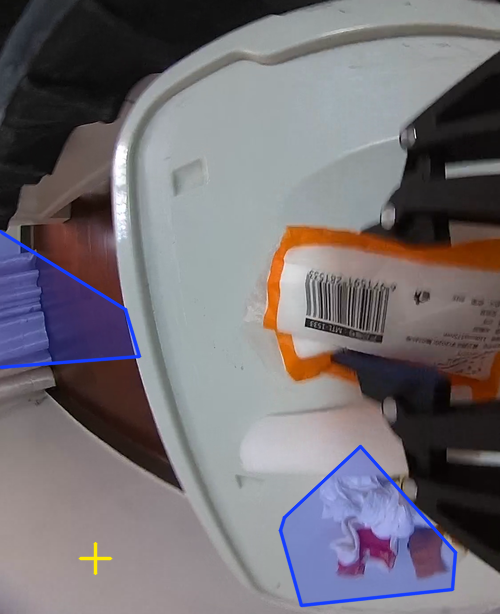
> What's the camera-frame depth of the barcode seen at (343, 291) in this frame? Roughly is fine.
90 mm.
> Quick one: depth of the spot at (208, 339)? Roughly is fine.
174 mm.
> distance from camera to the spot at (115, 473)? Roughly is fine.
790 mm.
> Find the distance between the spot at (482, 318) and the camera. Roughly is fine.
63 mm.
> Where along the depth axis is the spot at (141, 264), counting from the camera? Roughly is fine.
190 mm.
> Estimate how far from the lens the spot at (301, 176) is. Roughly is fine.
126 mm.
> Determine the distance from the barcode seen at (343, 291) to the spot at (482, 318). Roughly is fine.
50 mm.
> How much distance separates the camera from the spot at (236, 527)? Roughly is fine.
212 mm.
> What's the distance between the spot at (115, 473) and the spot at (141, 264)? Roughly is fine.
987 mm.
